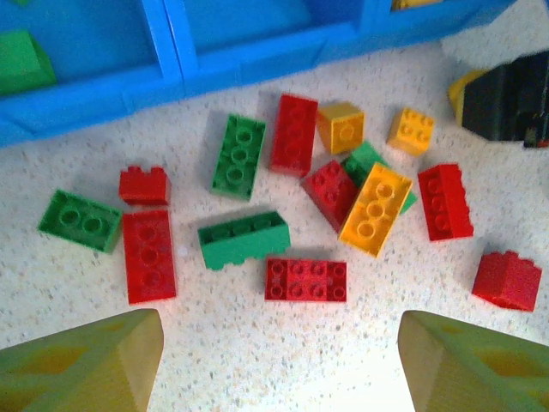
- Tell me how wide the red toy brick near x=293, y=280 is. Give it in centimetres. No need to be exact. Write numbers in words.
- Three centimetres
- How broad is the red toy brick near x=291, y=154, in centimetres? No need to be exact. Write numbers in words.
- Three centimetres
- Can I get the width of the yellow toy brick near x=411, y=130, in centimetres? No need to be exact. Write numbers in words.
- Three centimetres
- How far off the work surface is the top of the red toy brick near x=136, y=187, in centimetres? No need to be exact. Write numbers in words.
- Three centimetres
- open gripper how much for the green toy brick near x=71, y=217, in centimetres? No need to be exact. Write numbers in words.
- Three centimetres
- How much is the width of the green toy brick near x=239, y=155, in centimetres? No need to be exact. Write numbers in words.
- Three centimetres
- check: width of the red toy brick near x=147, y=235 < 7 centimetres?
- Yes
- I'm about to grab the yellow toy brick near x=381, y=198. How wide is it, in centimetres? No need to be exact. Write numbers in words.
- Three centimetres
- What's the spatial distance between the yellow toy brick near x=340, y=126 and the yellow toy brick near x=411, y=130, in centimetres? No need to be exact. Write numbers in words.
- Six centimetres
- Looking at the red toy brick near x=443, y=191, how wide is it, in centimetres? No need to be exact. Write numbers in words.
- Three centimetres
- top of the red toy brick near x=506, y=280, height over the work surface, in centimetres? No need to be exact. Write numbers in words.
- Three centimetres
